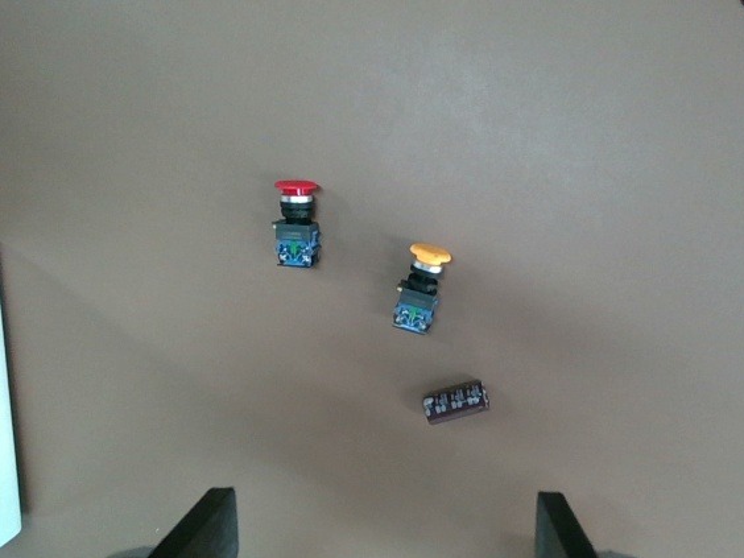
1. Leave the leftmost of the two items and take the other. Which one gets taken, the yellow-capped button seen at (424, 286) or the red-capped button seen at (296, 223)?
The yellow-capped button
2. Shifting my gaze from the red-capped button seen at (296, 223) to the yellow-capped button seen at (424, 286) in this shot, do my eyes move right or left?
Right
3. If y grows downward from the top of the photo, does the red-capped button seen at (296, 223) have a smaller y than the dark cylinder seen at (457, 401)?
Yes
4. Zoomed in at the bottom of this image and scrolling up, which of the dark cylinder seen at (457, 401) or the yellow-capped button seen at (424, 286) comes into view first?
The dark cylinder
